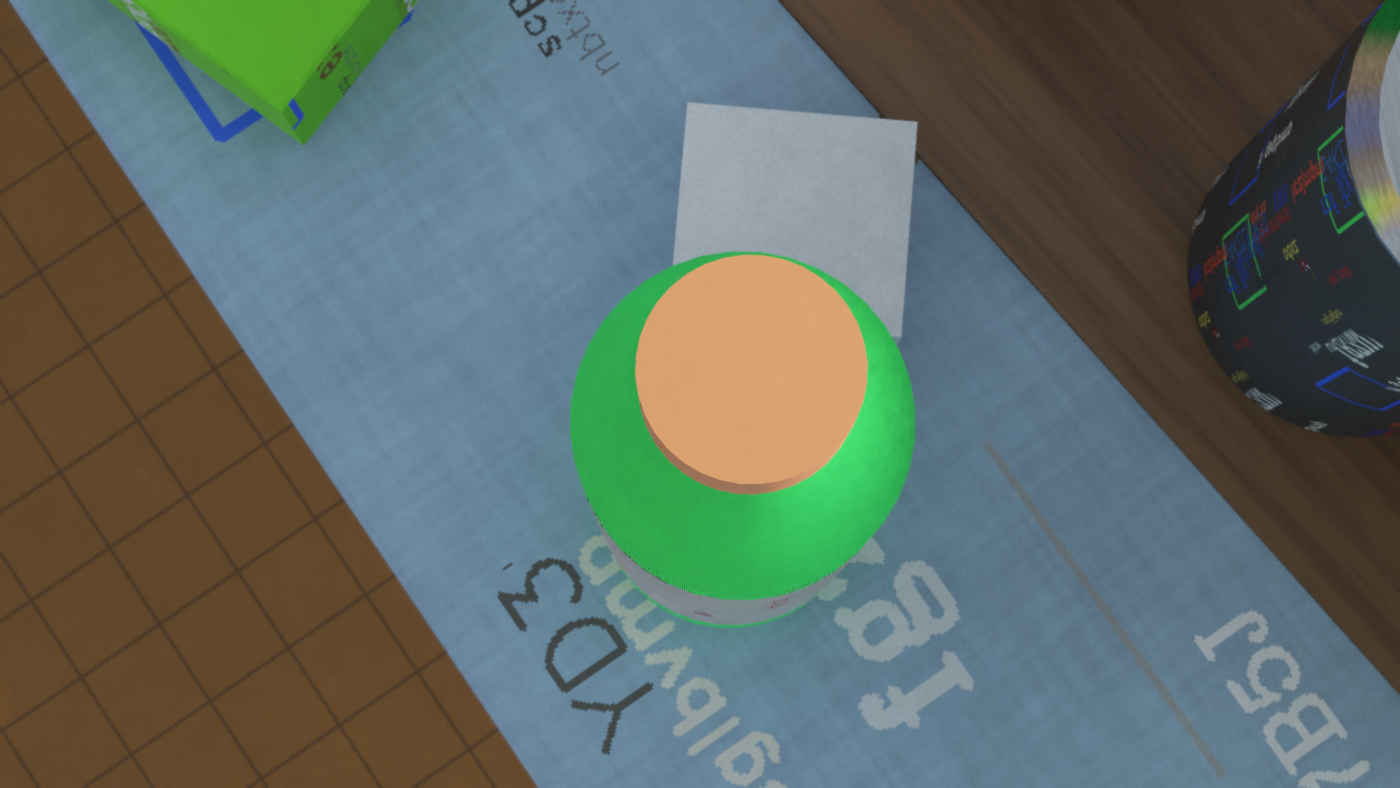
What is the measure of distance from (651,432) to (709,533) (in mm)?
29

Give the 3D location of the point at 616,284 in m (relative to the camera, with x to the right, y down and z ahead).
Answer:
(-0.017, -0.022, 0.472)

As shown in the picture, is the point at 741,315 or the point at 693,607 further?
the point at 693,607

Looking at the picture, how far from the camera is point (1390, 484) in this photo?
0.47 metres

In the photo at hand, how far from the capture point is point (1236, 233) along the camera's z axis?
1.391ft

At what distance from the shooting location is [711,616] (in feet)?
1.38

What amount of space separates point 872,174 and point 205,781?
2.907 ft

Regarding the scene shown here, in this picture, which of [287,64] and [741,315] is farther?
[287,64]

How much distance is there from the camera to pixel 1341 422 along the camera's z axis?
1.464 ft

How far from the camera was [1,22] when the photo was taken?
1.31 meters

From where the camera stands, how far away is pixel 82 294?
1.28 m

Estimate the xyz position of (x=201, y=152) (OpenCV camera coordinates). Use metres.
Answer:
(-0.102, -0.049, 0.476)

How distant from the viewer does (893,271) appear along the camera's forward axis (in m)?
0.45

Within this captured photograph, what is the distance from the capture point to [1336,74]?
36.6cm

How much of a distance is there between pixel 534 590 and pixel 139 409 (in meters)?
0.86

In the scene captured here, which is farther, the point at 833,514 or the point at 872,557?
the point at 872,557

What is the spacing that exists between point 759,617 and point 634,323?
106 mm
